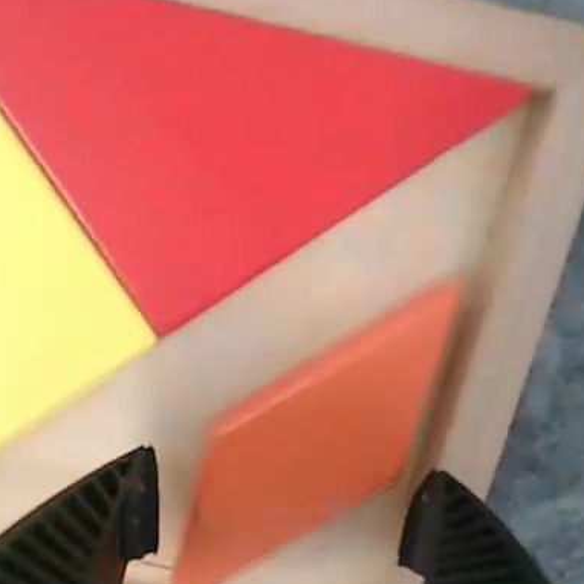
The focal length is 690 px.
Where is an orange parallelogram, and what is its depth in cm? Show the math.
Pixel: (318, 438)
Edges: (275, 379), (351, 506)
Span in pixels = √((351 − 275)² + (506 − 379)²) = 148 px
True span ≈ 2.7 cm
Distance from the camera = focal length × true span ÷ span in pixels = 690 × 2.7 ÷ 148 = 12.6 cm
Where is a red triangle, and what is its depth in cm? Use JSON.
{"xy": [204, 133], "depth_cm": 11.0}
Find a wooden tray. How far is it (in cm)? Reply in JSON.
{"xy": [567, 225], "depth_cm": 11.6}
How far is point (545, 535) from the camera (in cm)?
13.2
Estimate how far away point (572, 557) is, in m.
0.133
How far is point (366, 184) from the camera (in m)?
0.112
